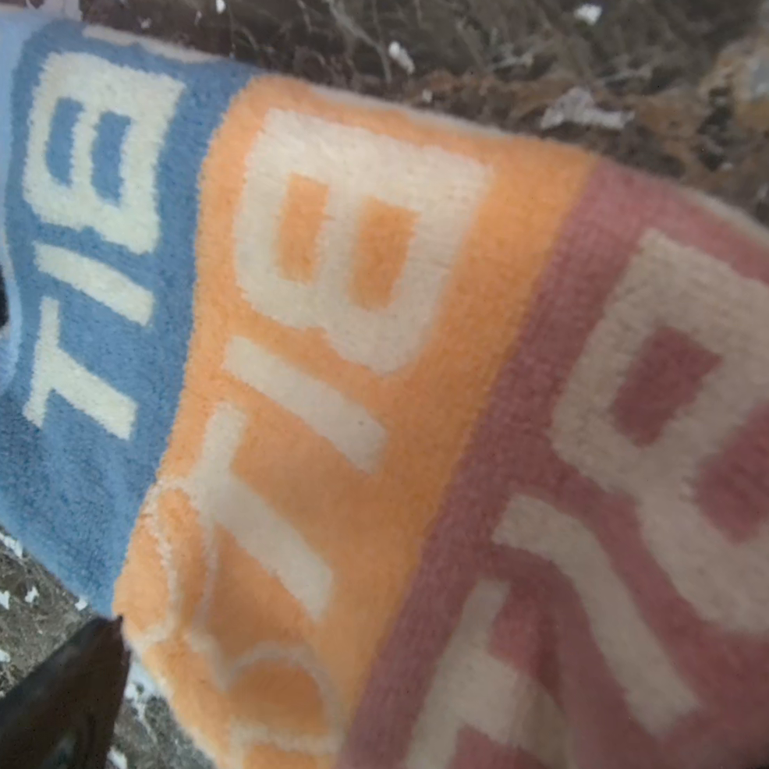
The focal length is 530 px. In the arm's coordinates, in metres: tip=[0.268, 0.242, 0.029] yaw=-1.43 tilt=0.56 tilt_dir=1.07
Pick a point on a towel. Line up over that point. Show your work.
Towel: at (267, 412)
Spot straight below the gripper: (370, 646)
Error right in the image ≈ -0.024 m
Error up in the image ≈ 0.037 m
Image right, in the arm's axes = (cos(yaw), sin(yaw)) = (cos(-1.43), sin(-1.43)) = (0.140, -0.990)
Image up, in the arm's axes = (-sin(yaw), cos(yaw)) = (0.990, 0.140)
Move = error right · image right + error up · image up = -0.024 · (0.140, -0.990) + 0.037 · (0.990, 0.140) = (0.033, 0.029) m
Goal = tip + move = (0.268, 0.242) + (0.033, 0.029) = (0.301, 0.271) m
Length of the move = √(0.033² + 0.029²) = 0.044 m
Lined up before moving (within 0.02 m)? 0.044 ≥ 0.02, so no
